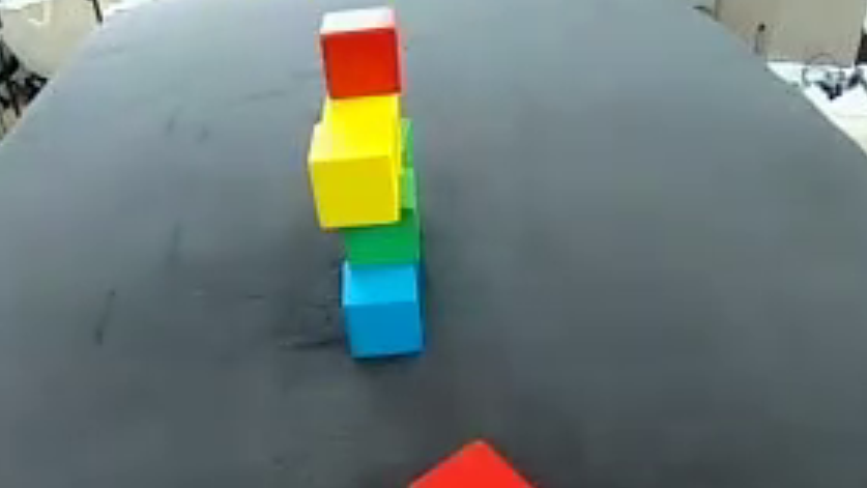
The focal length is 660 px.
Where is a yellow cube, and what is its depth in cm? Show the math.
Pixel: (355, 150)
Endpoints: (309, 163), (399, 163)
Size in the image = 399 - 309 = 90 px
Physical size ≈ 3.2 cm
Distance = focal length * physical size / size in the image = 660 * 3.2 / 90 = 23.5 cm
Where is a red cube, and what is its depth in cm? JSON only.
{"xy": [362, 38], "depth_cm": 24.1}
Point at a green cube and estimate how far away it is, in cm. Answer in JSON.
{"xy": [368, 244], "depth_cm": 26.3}
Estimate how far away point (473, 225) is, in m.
0.339
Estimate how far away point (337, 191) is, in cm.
23.3
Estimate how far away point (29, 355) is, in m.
0.286
